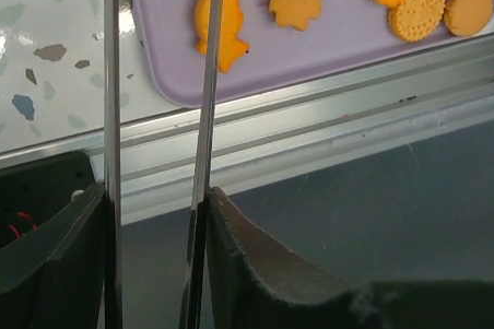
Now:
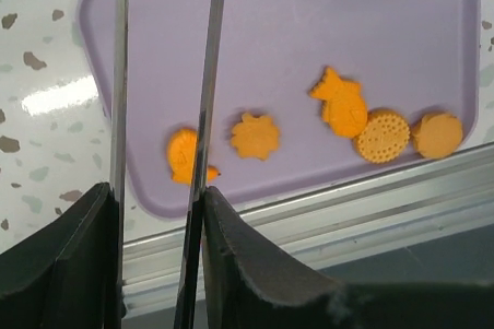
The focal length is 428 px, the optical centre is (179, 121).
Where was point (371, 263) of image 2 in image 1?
[373, 163]
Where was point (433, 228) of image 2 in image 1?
[434, 125]
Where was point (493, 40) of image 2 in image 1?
out of view
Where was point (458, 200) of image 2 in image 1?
[459, 94]
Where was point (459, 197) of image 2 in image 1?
[461, 90]
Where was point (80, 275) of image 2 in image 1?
on the gripper
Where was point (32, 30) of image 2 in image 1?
out of view
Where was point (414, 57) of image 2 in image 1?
out of view
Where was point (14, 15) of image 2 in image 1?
out of view
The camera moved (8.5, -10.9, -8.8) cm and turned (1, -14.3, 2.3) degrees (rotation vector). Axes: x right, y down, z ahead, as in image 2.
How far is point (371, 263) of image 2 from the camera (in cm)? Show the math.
Same point in image 1: (373, 163)
Lens distortion: small
With the camera's turn undone = (373, 163) rotated by (-1, 14.3, -2.3) degrees = (524, 167)
Parallax in x = 524 − 371 = 153 px
Pixels from centre = 524 − 179 = 345 px
Depth = (focal length × move right − pixels from centre × move ahead) / parallax = (428 × 8.5 − 345 × (-8.8)) / 153 = (3638 − (-3036)) / 153 = 6674 / 153 = 43.6 cm
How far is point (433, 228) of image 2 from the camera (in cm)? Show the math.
Same point in image 1: (434, 125)
Lens distortion: small
With the camera's turn undone = (434, 125) rotated by (-1, 14.3, -2.3) degrees = (608, 119)
Parallax in x = 608 − 433 = 175 px
Pixels from centre = 608 − 179 = 429 px
Depth = (focal length × move right − pixels from centre × move ahead) / parallax = (428 × 8.5 − 429 × (-8.8)) / 175 = (3638 − (-3775.2)) / 175 = 7413.2 / 175 = 42.4 cm
